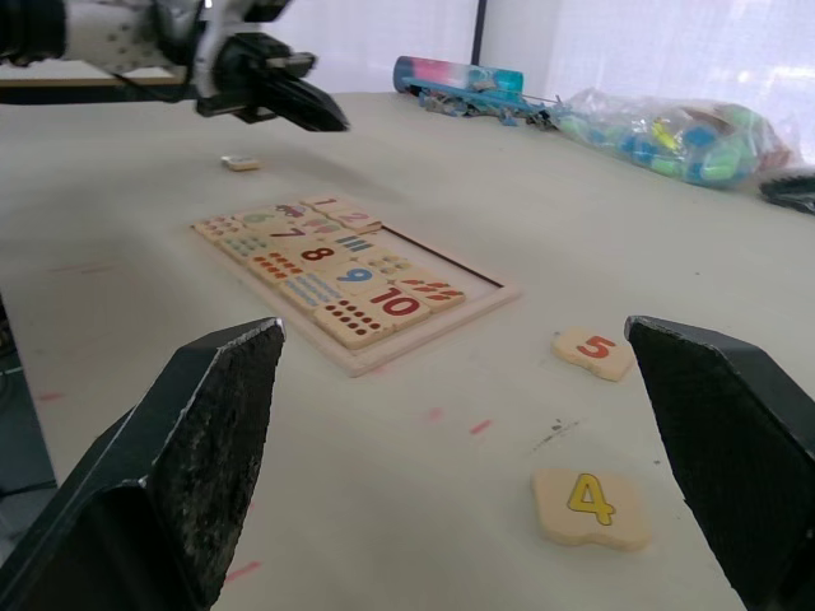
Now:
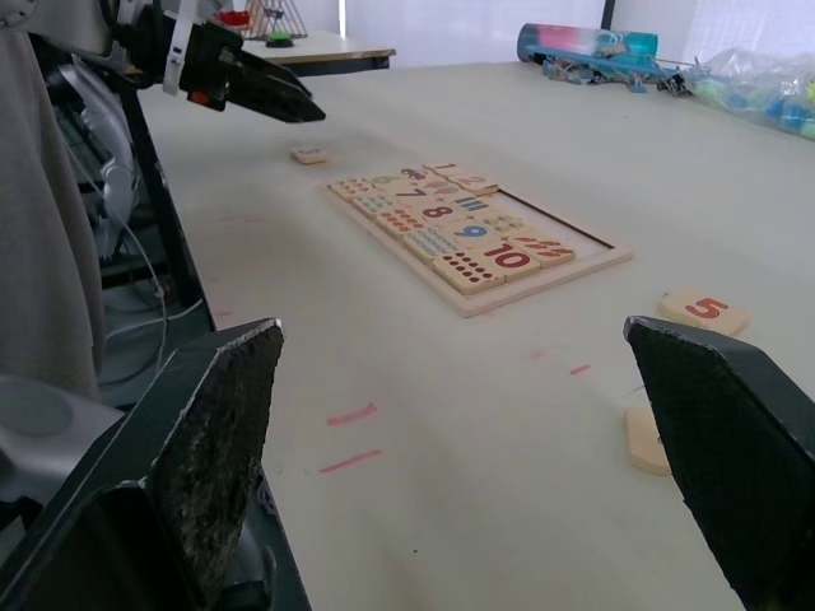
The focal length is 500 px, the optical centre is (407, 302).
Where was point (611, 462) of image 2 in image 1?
[524, 541]
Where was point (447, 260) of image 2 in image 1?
[330, 310]
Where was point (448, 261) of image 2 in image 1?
[331, 311]
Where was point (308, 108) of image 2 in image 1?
moved
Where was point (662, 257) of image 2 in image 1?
[549, 294]
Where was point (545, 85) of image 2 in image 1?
[423, 117]
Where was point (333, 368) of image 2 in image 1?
hidden
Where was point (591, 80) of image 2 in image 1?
[465, 113]
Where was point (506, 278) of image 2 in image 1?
[395, 327]
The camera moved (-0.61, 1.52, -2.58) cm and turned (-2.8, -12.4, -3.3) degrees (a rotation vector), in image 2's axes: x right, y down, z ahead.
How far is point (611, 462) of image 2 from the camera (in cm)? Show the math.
In image 1: (524, 541)
Lens distortion: small
Corrected for the turn = (524, 541) rotated by (2.8, 12.4, 3.3) degrees = (627, 538)
Parallax in y = 538 − 462 = 76 px
Pixels from centre = 538 − 302 = 236 px
Depth = (focal length × move down − pixels from centre × move ahead) ÷ parallax = (500 × 1.52 − 236 × (-2.58)) ÷ 76 = (760 − (-608.88)) ÷ 76 = 1368.88 ÷ 76 = 18.0 cm
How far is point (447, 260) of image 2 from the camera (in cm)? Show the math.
In image 1: (330, 310)
Lens distortion: small
Corrected for the turn = (330, 310) rotated by (2.8, 12.4, 3.3) degrees = (439, 284)
Parallax in y = 284 − 260 = 24 px
Pixels from centre = 284 − 302 = -18 px
Depth = (focal length × move down − pixels from centre × move ahead) ÷ parallax = (500 × 1.52 − (-18) × (-2.58)) ÷ 24 = (760 − 46.44) ÷ 24 = 713.56 ÷ 24 = 29.7 cm
